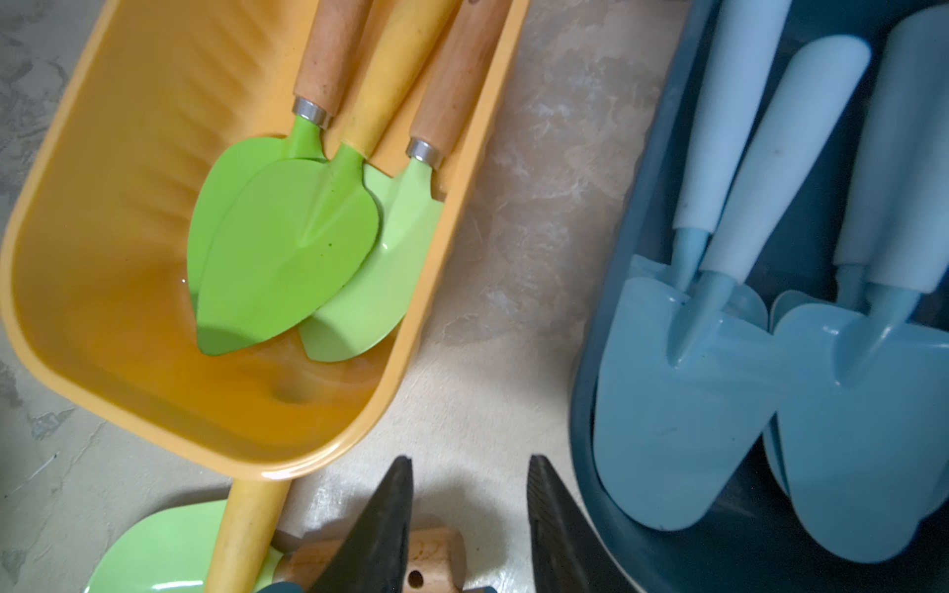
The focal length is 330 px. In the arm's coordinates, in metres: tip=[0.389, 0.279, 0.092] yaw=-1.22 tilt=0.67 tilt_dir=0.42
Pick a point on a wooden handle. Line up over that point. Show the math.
Wooden handle: at (431, 559)
Where the gripper would land: (478, 434)
Offset right in the image ≈ -0.018 m
Offset up in the image ≈ -0.041 m
Image right, in the arm's axes = (cos(yaw), sin(yaw)) = (cos(-1.22), sin(-1.22)) = (0.344, -0.939)
Image up, in the arm's axes = (-sin(yaw), cos(yaw)) = (0.939, 0.344)
Move = offset right × image right + offset up × image up = -0.018 × (0.344, -0.939) + (-0.041) × (0.939, 0.344) = (-0.045, 0.003) m
Goal = tip + move = (0.389, 0.279) + (-0.045, 0.003) = (0.344, 0.282) m
Length of the move = √((-0.045)² + 0.003²) = 0.045 m
Lined up to begin with (within 0.02 m)? 0.045 ≥ 0.02, so no
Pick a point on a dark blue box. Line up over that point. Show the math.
Dark blue box: at (583, 390)
Where the gripper would land: (478, 434)
Offset right in the image ≈ 0.033 m
Offset up in the image ≈ 0.024 m
Image right, in the arm's axes = (cos(yaw), sin(yaw)) = (cos(-1.22), sin(-1.22)) = (0.344, -0.939)
Image up, in the arm's axes = (-sin(yaw), cos(yaw)) = (0.939, 0.344)
Move = offset right × image right + offset up × image up = 0.033 × (0.344, -0.939) + 0.024 × (0.939, 0.344) = (0.034, -0.023) m
Goal = tip + move = (0.389, 0.279) + (0.034, -0.023) = (0.423, 0.256) m
Length of the move = √(0.034² + (-0.023)²) = 0.041 m
Lined up to begin with (within 0.02 m)? 0.041 ≥ 0.02, so no
